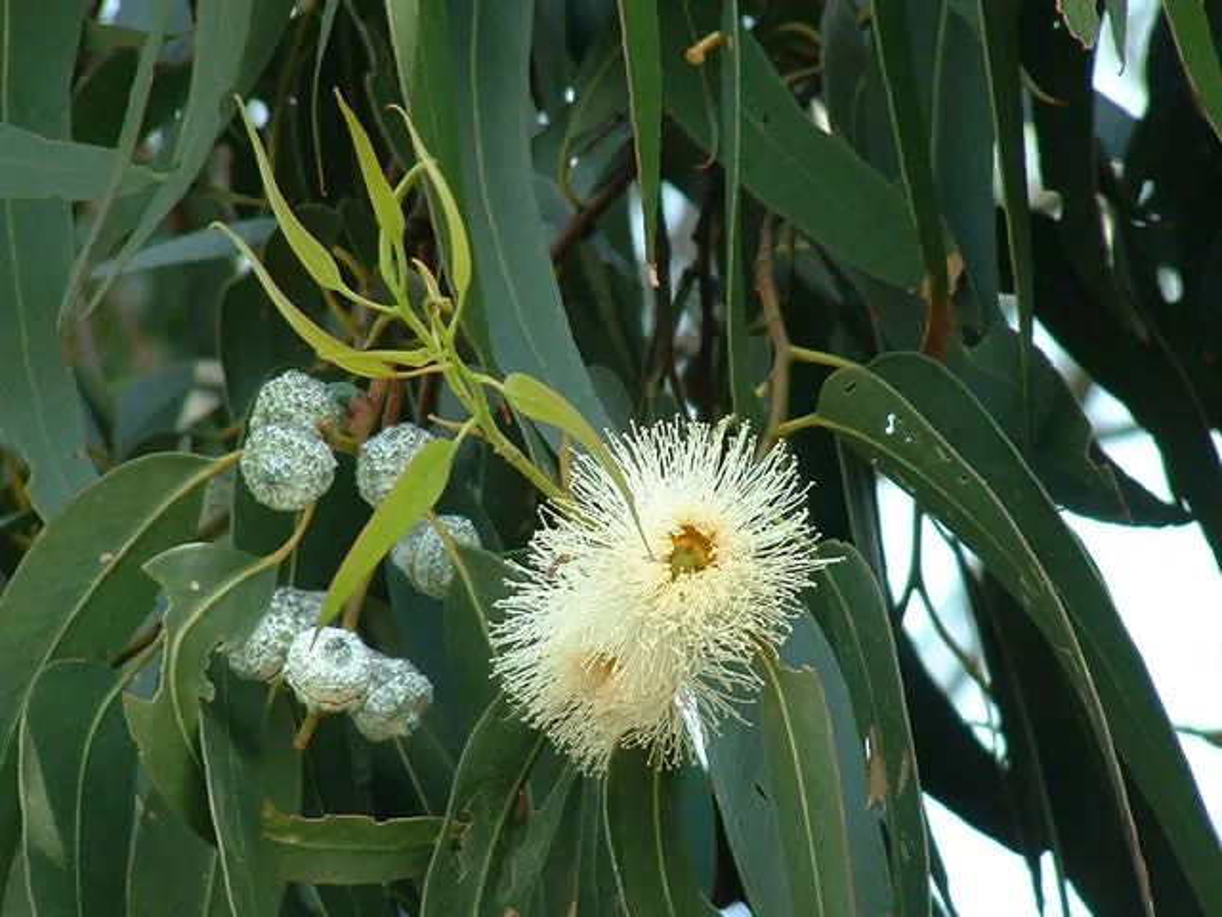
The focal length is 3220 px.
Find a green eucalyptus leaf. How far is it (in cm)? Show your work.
Position in the image: (189, 644)
Endpoints: (167, 801), (220, 549)
Size in pixels = √((220 − 167)² + (801 − 549)²) = 258 px
Physical size ≈ 3.8 cm
Distance = focal length × physical size / size in pixels = 3220 × 3.8 / 258 = 47.4 cm
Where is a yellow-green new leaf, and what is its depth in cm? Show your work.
Position in the image: (449, 214)
Endpoints: (398, 106), (464, 298)
Size in pixels = √((464 − 398)² + (298 − 106)²) = 203 px
Physical size ≈ 2.7 cm
Distance = focal length × physical size / size in pixels = 3220 × 2.7 / 203 = 42.8 cm
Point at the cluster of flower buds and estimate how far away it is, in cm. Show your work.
Position in the image: (333, 667)
Endpoints: (254, 627), (421, 715)
Size in pixels = √((421 − 254)² + (715 − 627)²) = 189 px
Physical size ≈ 2.7 cm
Distance = focal length × physical size / size in pixels = 3220 × 2.7 / 189 = 46.0 cm
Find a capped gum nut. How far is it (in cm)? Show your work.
Position in the image: (275, 633)
Endpoints: (239, 677), (310, 591)
Size in pixels = √((310 − 239)² + (677 − 591)²) = 112 px
Physical size ≈ 1.7 cm
Distance = focal length × physical size / size in pixels = 3220 × 1.7 / 112 = 48.9 cm
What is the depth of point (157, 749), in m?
0.474
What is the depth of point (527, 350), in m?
0.484
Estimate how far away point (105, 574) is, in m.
0.513
